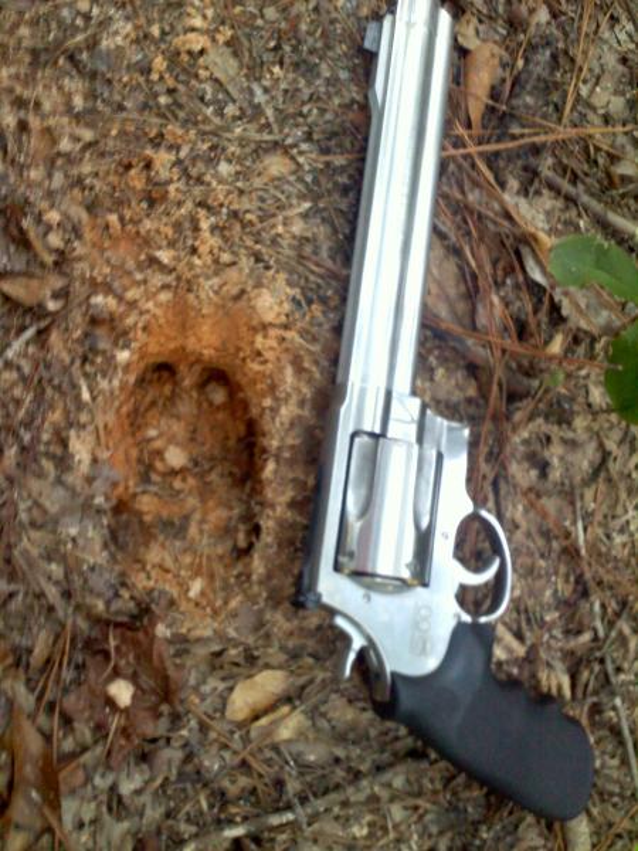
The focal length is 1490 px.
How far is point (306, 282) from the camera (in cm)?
68.9
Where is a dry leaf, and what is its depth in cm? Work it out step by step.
Pixel: (447, 288)
Opposite edges: (433, 236), (460, 326)
Apparent span = √((460 − 433)² + (326 − 236)²) = 94 px
True span ≈ 4.5 cm
Distance = focal length × true span ÷ apparent span = 1490 × 4.5 ÷ 94 = 71.3 cm
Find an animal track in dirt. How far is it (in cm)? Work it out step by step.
Pixel: (187, 458)
Opposite edges: (185, 612), (190, 305)
Apparent span = √((190 − 185)² + (612 − 305)²) = 307 px
True span ≈ 14.2 cm
Distance = focal length × true span ÷ apparent span = 1490 × 14.2 ÷ 307 = 68.9 cm
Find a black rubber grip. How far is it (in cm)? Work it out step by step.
Pixel: (495, 729)
Opposite edges: (393, 675), (586, 797)
Apparent span = √((586 − 393)² + (797 − 675)²) = 228 px
True span ≈ 9.9 cm
Distance = focal length × true span ÷ apparent span = 1490 × 9.9 ÷ 228 = 64.7 cm
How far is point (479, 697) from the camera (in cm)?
64.3
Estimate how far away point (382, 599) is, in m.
0.642
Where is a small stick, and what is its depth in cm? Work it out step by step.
Pixel: (308, 807)
Opposite edges: (194, 847), (421, 765)
Apparent span = √((421 − 194)² + (847 − 765)²) = 241 px
True span ≈ 10.8 cm
Distance = focal length × true span ÷ apparent span = 1490 × 10.8 ÷ 241 = 66.8 cm
